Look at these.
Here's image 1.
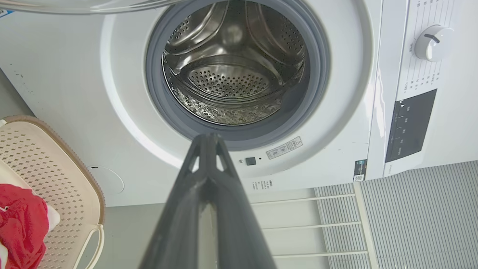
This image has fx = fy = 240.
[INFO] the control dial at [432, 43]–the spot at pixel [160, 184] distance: 63.6 cm
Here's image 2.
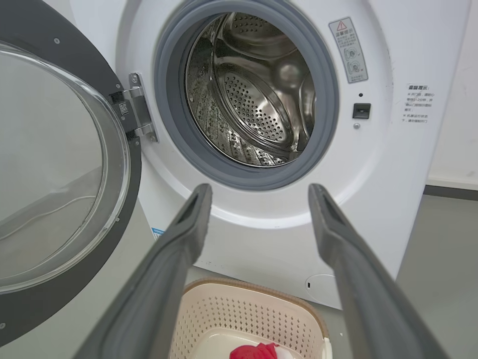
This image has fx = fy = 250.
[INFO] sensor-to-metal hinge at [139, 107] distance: 50.8 cm
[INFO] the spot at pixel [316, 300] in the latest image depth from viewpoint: 57.6 cm
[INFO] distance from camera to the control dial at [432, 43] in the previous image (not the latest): 41.3 cm
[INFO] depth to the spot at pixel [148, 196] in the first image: 64.6 cm
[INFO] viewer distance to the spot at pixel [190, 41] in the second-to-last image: 78.7 cm
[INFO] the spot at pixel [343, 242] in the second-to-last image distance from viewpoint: 185.5 cm
